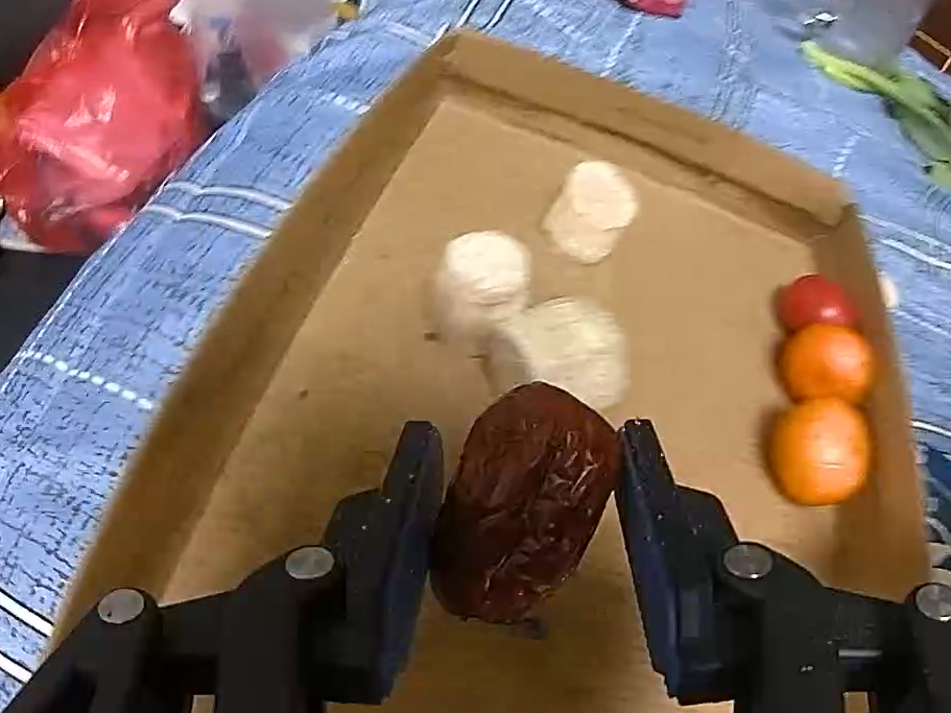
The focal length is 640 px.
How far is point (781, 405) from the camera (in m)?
0.222
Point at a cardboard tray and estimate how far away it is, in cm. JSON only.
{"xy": [342, 300], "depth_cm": 20.0}
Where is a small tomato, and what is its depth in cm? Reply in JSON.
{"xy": [814, 300], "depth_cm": 23.6}
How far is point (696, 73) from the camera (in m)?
0.366
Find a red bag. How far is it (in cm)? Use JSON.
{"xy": [92, 112], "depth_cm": 45.6}
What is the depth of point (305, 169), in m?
0.227
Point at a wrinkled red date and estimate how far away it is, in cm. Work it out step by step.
Location: (527, 502)
Edges: (451, 479), (592, 538)
Apparent size = sqrt((592 - 451)^2 + (538 - 479)^2) = 153 px
Actual size: about 2.6 cm
Distance from the camera = focal length * actual size / apparent size = 640 * 2.6 / 153 = 10.9 cm
